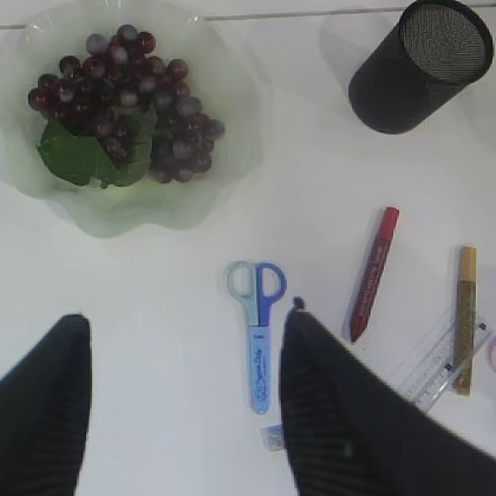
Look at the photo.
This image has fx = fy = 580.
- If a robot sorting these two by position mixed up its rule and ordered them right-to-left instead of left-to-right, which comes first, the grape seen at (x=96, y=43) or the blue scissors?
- The blue scissors
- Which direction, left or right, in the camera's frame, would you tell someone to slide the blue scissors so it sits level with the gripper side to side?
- Left
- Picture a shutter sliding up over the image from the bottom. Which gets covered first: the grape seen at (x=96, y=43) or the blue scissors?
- The blue scissors
